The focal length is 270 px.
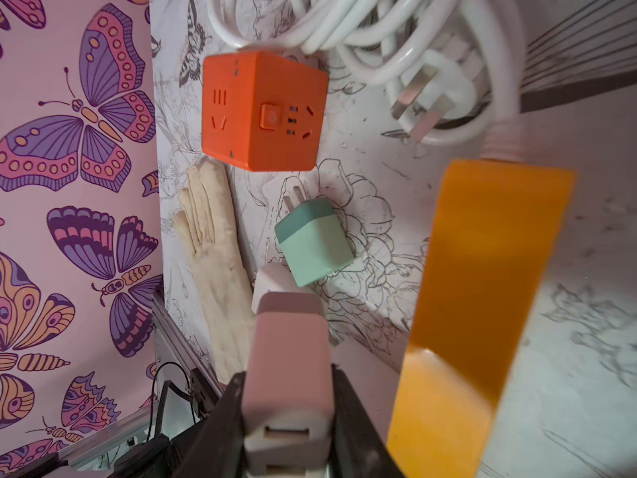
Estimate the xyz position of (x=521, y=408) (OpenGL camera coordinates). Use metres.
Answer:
(0.091, -0.072, -0.137)

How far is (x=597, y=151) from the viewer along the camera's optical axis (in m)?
0.110

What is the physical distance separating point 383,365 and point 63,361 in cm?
59.8

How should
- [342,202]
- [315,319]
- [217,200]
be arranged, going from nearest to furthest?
1. [315,319]
2. [342,202]
3. [217,200]

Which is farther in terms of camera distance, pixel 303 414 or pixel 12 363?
pixel 12 363

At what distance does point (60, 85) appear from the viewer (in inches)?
13.65

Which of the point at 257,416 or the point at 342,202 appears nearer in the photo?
the point at 257,416

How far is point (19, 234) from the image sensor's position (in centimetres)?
35.6

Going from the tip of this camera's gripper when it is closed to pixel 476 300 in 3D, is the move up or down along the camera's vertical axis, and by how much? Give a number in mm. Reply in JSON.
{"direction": "up", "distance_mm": 30}

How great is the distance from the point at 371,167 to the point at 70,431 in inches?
29.47

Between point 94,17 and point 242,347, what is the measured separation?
1.610 feet

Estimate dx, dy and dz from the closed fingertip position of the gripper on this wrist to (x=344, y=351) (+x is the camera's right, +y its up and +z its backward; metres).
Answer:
(0.028, -0.023, -0.095)

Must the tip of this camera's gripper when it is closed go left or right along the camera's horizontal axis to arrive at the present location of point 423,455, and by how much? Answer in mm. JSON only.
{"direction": "right", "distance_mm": 53}

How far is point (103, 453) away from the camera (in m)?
0.534

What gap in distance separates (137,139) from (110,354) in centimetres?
41.0

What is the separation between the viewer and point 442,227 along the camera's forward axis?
0.099m

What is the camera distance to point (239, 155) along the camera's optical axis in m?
0.154

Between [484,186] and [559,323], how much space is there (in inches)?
2.94

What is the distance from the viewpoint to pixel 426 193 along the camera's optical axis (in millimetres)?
150

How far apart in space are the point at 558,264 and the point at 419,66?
93mm

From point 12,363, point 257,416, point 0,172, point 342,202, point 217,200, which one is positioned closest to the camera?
point 257,416

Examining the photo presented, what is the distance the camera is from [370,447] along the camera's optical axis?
0.215ft

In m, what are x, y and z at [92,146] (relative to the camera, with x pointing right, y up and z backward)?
(-0.369, 0.141, -0.395)

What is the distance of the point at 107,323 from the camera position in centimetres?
49.0

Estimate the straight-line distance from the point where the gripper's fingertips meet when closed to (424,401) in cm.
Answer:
5.6

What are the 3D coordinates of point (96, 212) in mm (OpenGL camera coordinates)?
(-388, 42, -423)
